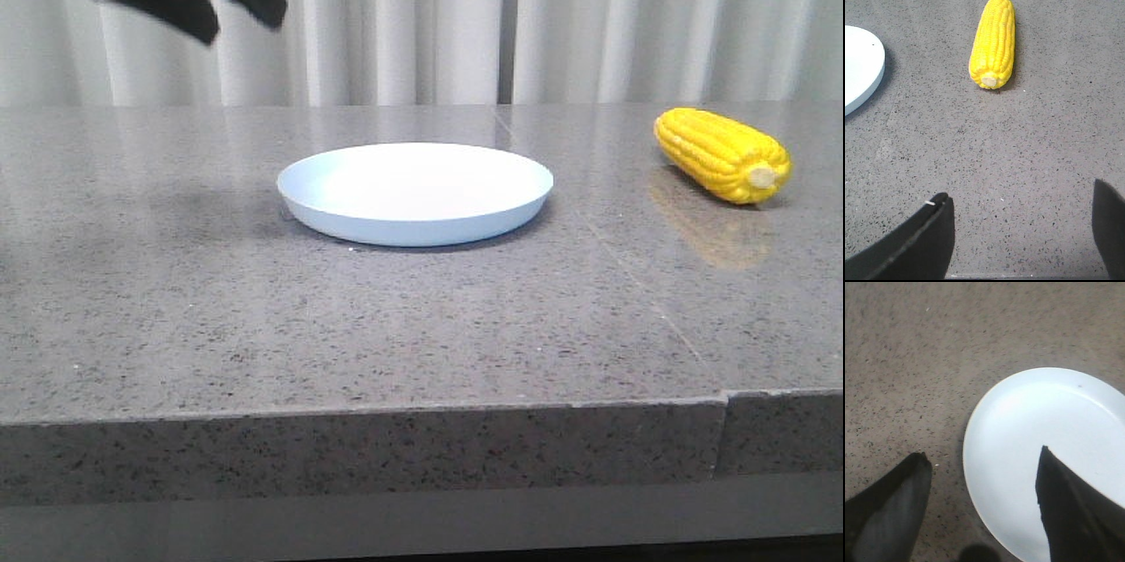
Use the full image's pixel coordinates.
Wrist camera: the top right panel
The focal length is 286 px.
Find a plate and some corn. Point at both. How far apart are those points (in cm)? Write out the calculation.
Plate: at (852, 66), depth ~ 37.8 cm
Corn: at (993, 42), depth ~ 33.6 cm
Difference across the image ~ 18.8 cm
Depth difference = 37.8 - 33.6 = 4.2 cm
Distance = sqrt(difference across the image**2 + depth difference**2) = sqrt(18.8**2 + 4.2**2) = 19.3 cm
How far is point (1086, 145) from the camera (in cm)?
30.3
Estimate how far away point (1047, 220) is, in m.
0.256
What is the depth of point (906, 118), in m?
0.329
